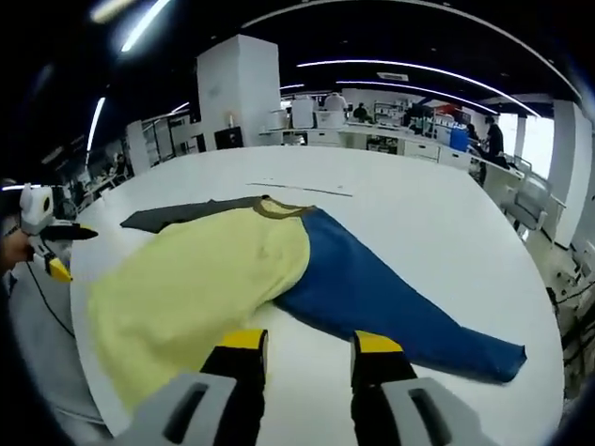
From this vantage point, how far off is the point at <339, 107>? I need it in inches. 143.0 in
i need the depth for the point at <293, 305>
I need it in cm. 18.8 cm
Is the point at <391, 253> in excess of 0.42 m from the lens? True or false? false
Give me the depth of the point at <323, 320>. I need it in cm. 17.1 cm
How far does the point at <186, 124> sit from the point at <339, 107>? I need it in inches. 179.2 in
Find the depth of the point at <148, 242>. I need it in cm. 32.1 cm
